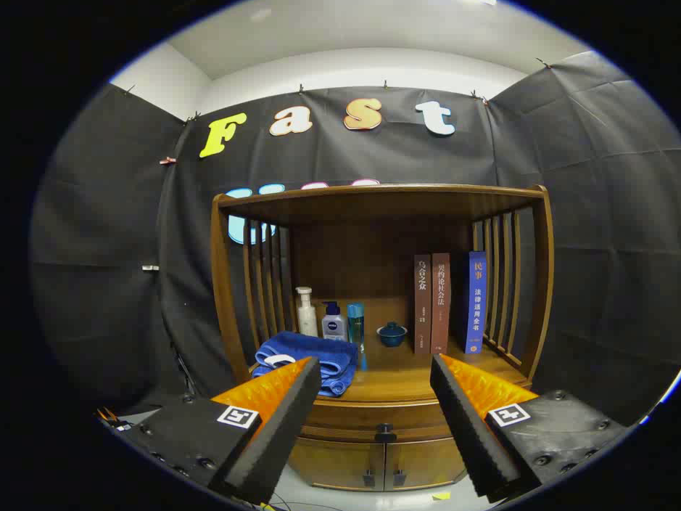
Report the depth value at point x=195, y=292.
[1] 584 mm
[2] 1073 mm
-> [2] 1073 mm
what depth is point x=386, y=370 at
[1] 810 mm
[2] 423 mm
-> [2] 423 mm
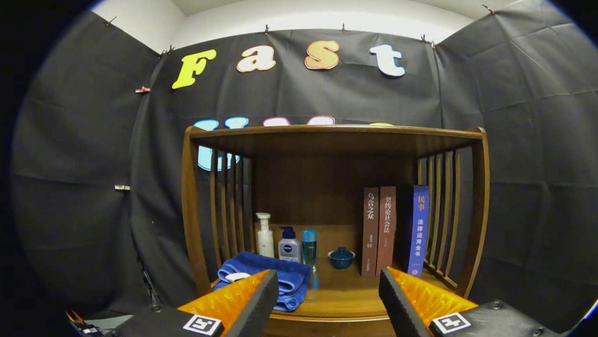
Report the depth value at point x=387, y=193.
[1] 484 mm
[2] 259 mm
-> [1] 484 mm
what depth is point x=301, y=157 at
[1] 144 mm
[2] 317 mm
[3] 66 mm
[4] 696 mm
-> [4] 696 mm
